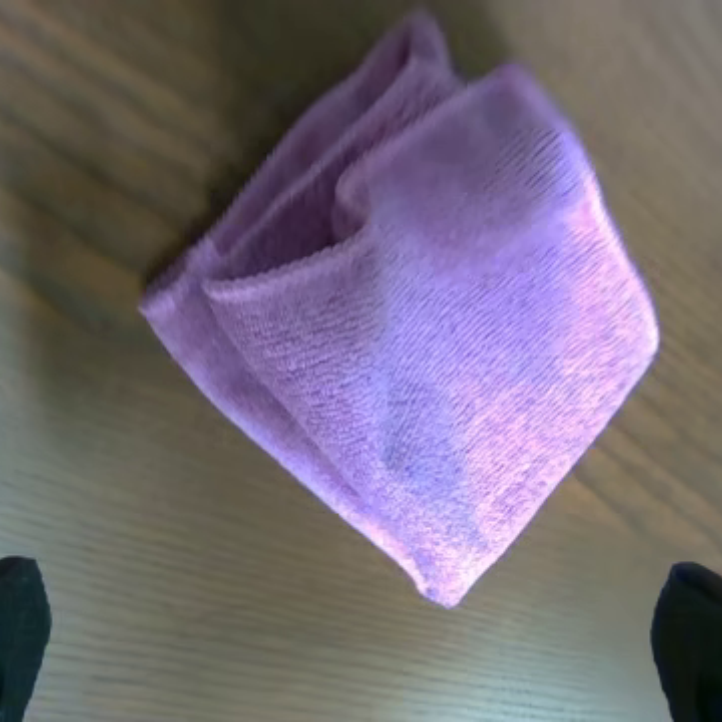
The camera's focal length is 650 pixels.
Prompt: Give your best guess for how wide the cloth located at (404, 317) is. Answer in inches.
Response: 5.7 in

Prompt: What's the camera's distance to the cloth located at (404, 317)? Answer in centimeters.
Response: 18.1 cm

